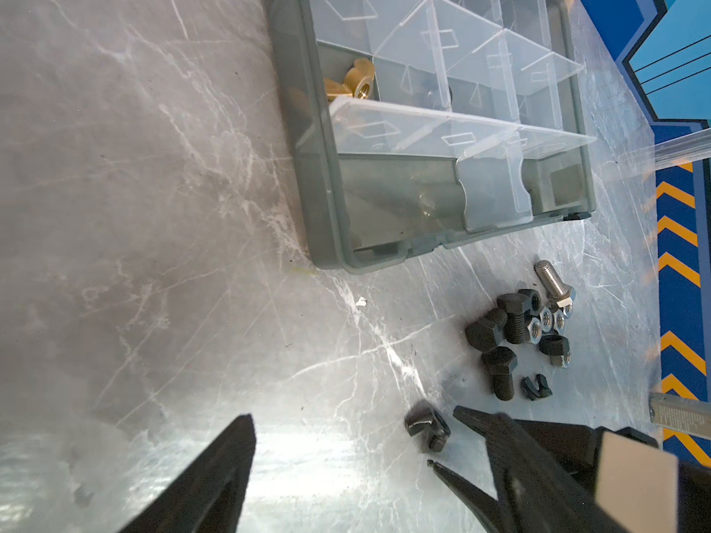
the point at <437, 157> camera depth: 23.2 cm
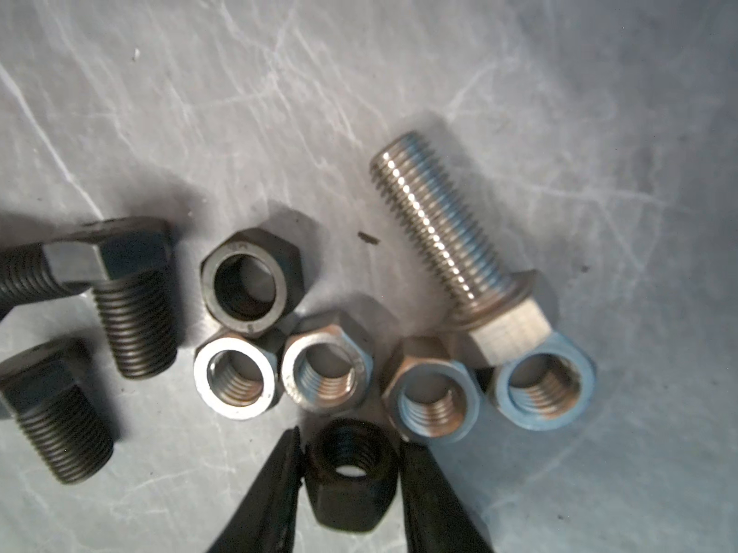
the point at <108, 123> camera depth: 8.2 cm
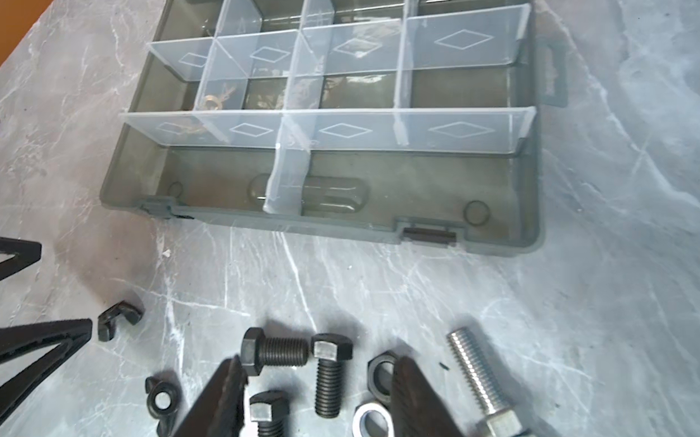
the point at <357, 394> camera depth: 24.5 cm
